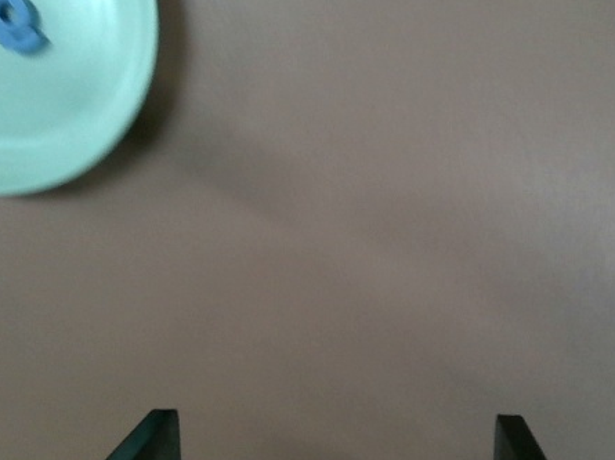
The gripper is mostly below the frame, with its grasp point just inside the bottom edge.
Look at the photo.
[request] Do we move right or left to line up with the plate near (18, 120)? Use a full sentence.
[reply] For alignment with the plate near (18, 120), the direction of travel is left.
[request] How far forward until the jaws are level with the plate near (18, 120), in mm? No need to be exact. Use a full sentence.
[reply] The fingertips would draw level with the plate near (18, 120) after a forward move of 156 millimetres.
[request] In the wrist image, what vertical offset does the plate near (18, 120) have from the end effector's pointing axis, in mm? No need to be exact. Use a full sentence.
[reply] In the tool frame, the plate near (18, 120)'s up/down displacement from the approach line is 117 millimetres up.
